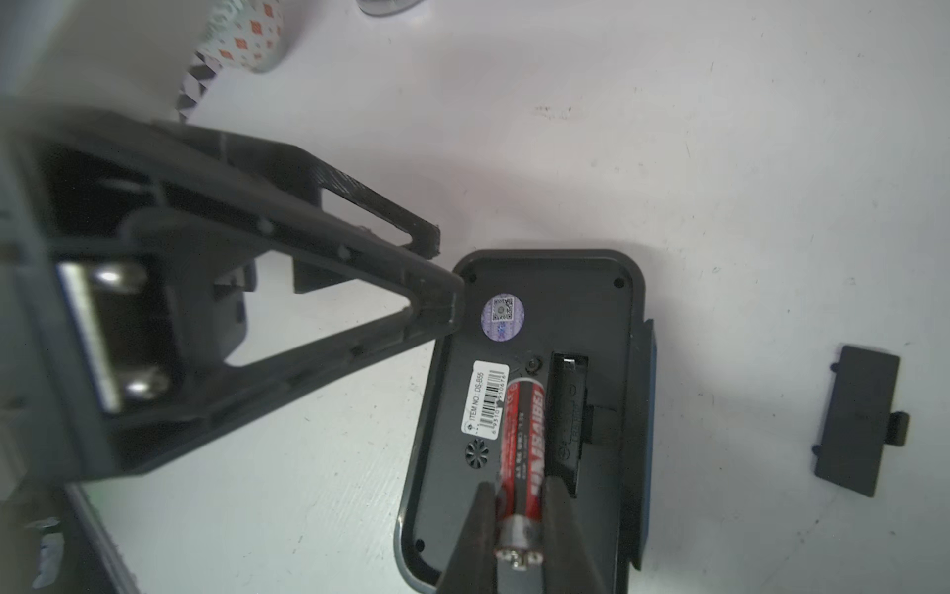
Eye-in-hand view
Prompt: Quick one: the battery wider than 3 cm? Answer yes or no.
Response: no

Prompt: Is the battery at a smaller or larger distance from the camera than the white label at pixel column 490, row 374? Say closer or farther.
Response: closer

